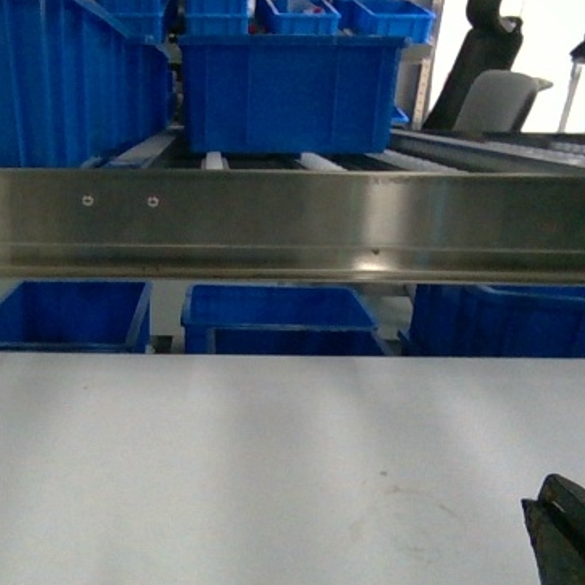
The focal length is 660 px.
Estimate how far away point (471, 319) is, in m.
0.954
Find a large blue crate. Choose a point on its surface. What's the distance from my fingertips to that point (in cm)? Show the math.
Where the fingertips would meet: at (264, 511), depth ≈ 10.0 cm
Large blue crate: at (260, 94), depth ≈ 97.4 cm
Ahead = object depth − fingertip depth = 97.4 − 10.0 = 87.4 cm
Right of the fingertips ≈ 7.0 cm
Down from the fingertips ≈ -42.3 cm
Straight-line distance = √(ahead² + right² + down²) = √(87.4² + 7.0² + (-42.3)²) = 97.4 cm
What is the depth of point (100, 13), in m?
0.685
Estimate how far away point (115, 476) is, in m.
0.488
